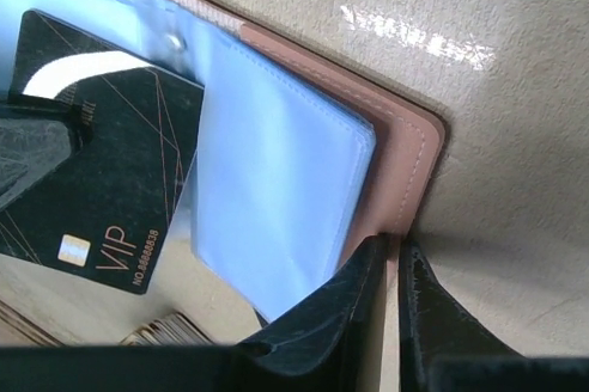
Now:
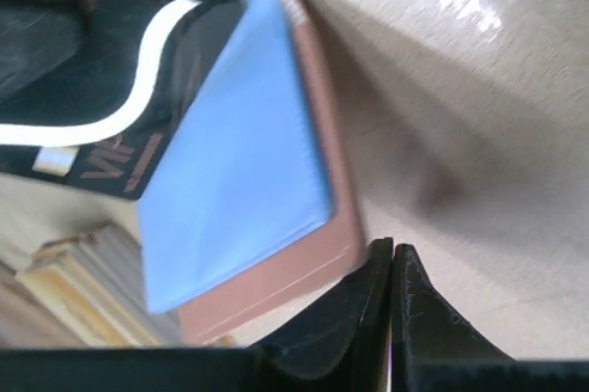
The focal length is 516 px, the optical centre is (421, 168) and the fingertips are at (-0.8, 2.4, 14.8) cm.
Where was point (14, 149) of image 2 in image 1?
[41, 243]
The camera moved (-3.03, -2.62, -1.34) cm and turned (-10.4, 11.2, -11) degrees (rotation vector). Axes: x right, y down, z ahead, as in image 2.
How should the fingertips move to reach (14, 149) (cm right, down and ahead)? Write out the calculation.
Same point in image 1: (41, 243)
Lens distortion: small
With the camera's turn undone = (41, 243) rotated by (10.4, -11.2, 11) degrees = (-144, 55)
Shift in x = -144 - 14 = -158 px
Pixels from centre = -144 - 421 = -565 px
Depth = (focal length · move right - pixels from centre · move ahead) / shift = (516 · (-3.03) - (-565) · (-1.34)) / (-158) = (-1563.48 - 757.1) / (-158) = -2320.58 / (-158) = 14.7 cm
Right of the camera = (x - centre x) · depth / focal length = (14 - 421) · 14.7 / 516 = -11.6 cm
Down from the camera = (y - centre y) · depth / focal length = (149 - 168) · 14.7 / 516 = -0.5 cm
Offset = (right, down, depth) - fingertips = (-11.6, -0.5, 14.7) - (-0.8, 2.4, 14.8) = (-10.8, -2.9, -0.1) cm
Is that point where the fingertips would close? no
